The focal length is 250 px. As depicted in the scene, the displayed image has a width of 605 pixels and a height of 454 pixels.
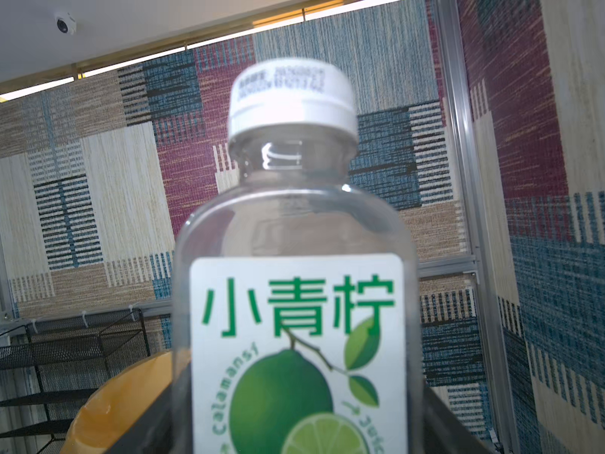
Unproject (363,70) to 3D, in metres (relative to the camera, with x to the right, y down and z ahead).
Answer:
(0.136, -0.327, 0.569)

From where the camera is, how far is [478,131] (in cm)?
51.3

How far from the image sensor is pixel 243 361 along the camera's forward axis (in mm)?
59

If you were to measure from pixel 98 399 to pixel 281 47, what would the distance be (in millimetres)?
727

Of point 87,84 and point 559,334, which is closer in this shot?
point 559,334

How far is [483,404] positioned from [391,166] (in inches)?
21.73

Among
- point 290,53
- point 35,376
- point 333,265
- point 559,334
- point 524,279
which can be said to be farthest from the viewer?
point 35,376

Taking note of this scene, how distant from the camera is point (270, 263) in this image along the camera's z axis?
0.060m

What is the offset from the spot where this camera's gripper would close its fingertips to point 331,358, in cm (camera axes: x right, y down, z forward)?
(1.0, -2.1, -3.4)

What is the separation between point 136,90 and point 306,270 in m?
0.748

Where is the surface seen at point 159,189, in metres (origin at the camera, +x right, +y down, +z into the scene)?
(-0.351, -0.087, 0.620)

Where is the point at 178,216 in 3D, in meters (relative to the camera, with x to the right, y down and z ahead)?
(-0.305, -0.025, 0.622)

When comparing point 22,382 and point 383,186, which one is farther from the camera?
point 22,382

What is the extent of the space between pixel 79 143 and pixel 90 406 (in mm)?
560

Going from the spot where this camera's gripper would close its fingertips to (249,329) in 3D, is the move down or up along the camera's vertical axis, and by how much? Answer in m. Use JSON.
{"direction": "up", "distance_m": 0.027}

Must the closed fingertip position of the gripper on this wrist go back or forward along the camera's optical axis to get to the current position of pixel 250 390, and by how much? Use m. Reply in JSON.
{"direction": "back", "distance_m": 0.036}

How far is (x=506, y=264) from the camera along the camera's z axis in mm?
505

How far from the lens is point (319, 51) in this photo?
57.0 centimetres

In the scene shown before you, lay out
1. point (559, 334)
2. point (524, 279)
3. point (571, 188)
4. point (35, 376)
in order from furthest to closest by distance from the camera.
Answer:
point (35, 376) > point (524, 279) > point (559, 334) > point (571, 188)

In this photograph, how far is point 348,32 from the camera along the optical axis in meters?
0.564

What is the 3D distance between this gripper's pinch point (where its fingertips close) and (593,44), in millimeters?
449

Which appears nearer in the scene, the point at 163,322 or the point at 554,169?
the point at 554,169

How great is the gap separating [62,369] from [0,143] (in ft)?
1.895

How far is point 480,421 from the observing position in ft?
1.956

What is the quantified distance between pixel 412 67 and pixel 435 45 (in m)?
0.063

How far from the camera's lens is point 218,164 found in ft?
1.981

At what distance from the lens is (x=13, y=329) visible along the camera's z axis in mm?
624
